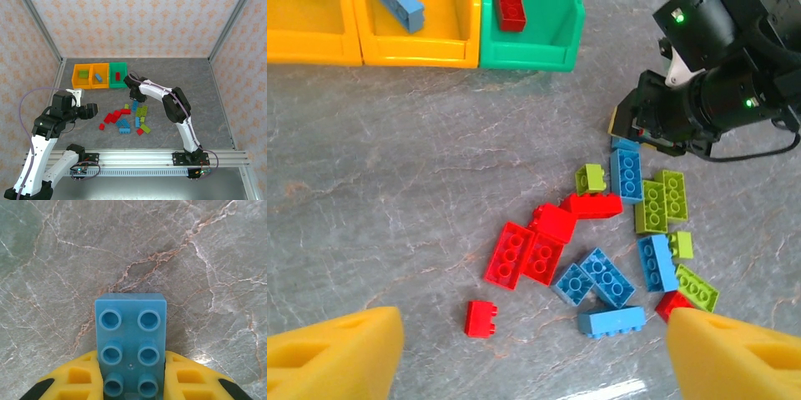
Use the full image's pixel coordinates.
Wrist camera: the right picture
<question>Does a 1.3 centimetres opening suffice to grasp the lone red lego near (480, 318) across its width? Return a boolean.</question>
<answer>false</answer>
